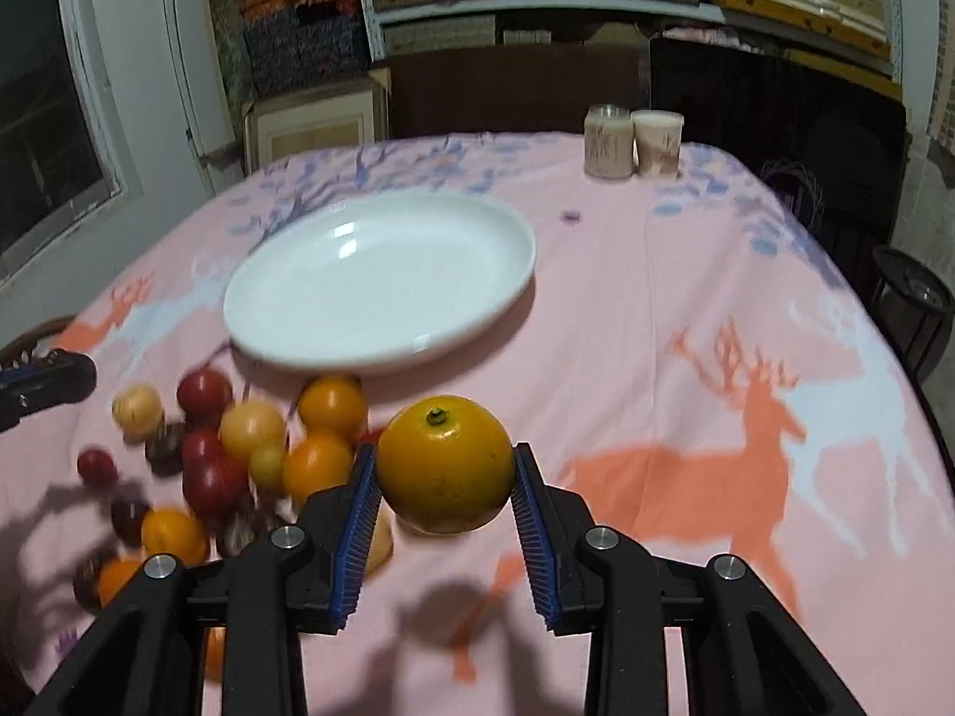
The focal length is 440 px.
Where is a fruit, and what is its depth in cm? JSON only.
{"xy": [445, 462], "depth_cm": 10.0}
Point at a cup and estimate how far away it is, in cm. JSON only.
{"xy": [655, 128], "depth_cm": 44.8}
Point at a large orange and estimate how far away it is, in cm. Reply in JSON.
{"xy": [174, 532], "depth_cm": 17.5}
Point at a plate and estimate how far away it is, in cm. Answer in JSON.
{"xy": [374, 282], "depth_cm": 36.5}
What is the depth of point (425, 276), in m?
0.36
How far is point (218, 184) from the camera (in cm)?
150.9
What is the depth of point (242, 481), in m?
0.20
